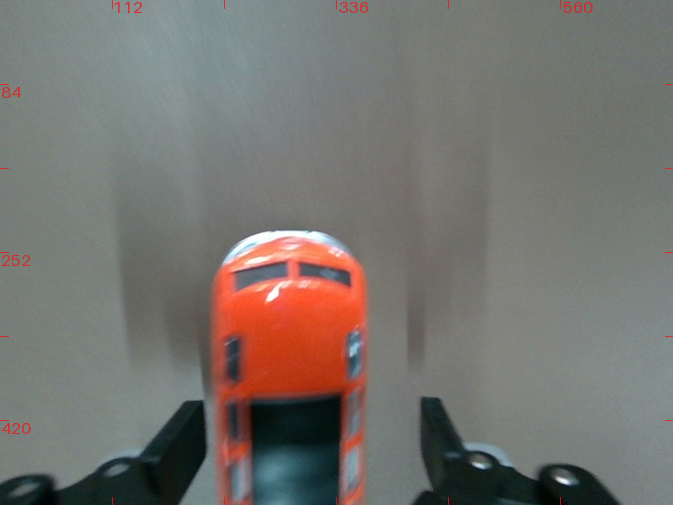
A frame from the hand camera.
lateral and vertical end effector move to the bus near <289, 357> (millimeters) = 5 to the left, 35 up
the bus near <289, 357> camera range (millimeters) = 126
